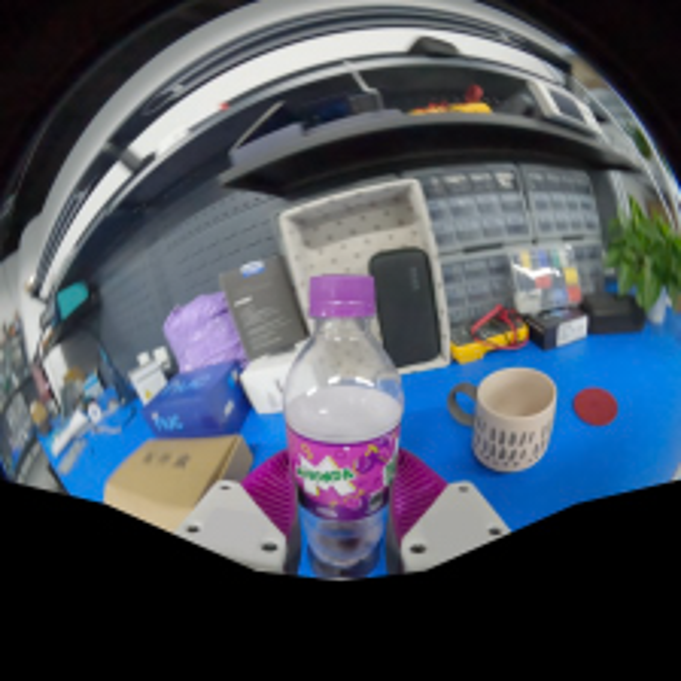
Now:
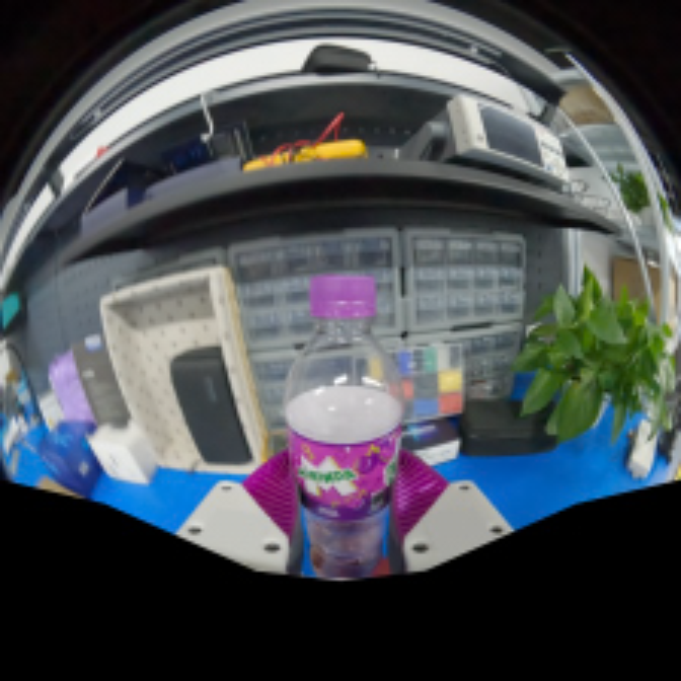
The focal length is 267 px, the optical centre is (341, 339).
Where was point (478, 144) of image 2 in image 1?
[554, 110]
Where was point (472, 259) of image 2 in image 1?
[562, 189]
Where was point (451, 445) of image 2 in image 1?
[583, 322]
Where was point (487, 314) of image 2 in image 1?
[579, 229]
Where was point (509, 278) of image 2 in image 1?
[586, 203]
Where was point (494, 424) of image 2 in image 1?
[604, 304]
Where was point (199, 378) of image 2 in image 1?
[402, 269]
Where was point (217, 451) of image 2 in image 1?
[407, 348]
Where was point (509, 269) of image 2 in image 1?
[585, 197]
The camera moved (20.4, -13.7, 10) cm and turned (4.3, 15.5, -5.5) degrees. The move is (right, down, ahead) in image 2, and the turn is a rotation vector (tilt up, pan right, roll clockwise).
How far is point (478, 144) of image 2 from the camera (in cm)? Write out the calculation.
Match in image 1: (554, 110)
Lens distortion: too large to triangulate
Depth by eye ≈ 20.1 cm
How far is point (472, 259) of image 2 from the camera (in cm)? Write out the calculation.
Match in image 1: (562, 189)
Lens distortion: too large to triangulate
Depth by eye ≈ 42.9 cm
